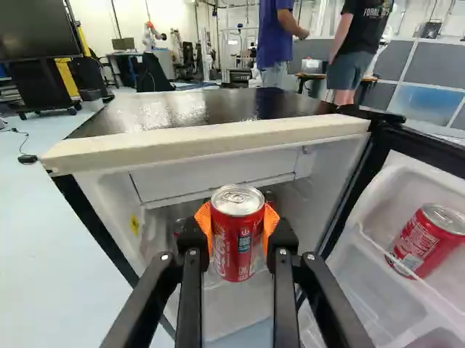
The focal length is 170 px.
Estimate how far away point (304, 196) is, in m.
0.46
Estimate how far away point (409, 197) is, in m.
0.26
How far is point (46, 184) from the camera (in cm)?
139.4
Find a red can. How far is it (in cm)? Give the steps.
Pixel: (240, 251)
Edge pixels: (237, 185), (237, 281)
Size in pixels = 281 − 185 = 96 px
Real size ≈ 10.1 cm
Distance from the camera = focal length × real size ÷ size in pixels = 170 × 10.1 ÷ 96 = 17.9 cm
